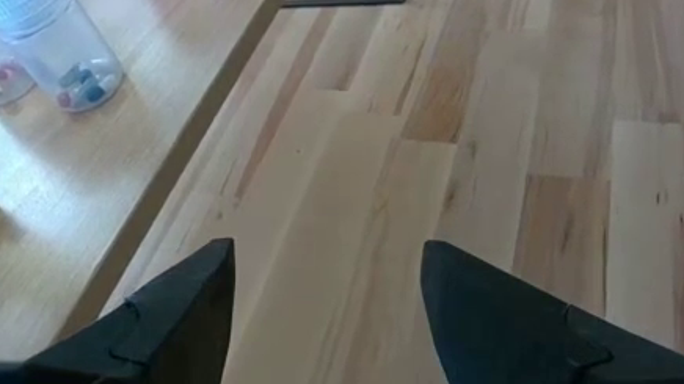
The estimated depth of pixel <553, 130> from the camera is 33.1 cm.
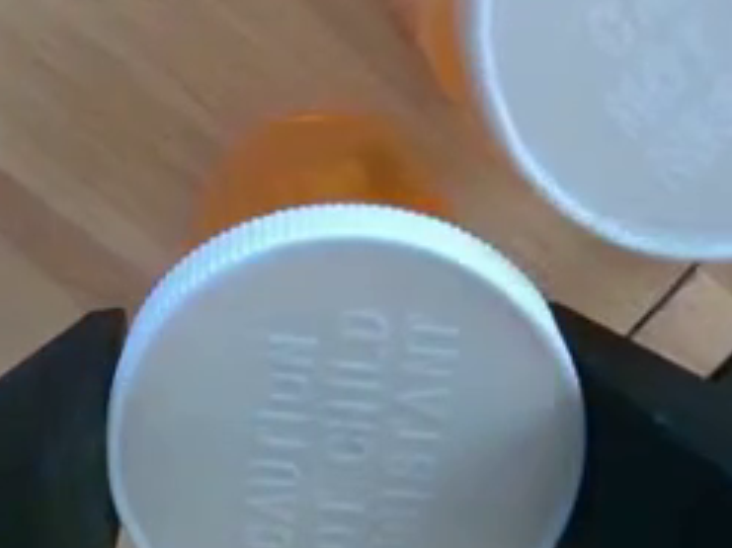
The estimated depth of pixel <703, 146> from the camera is 8.6 cm.
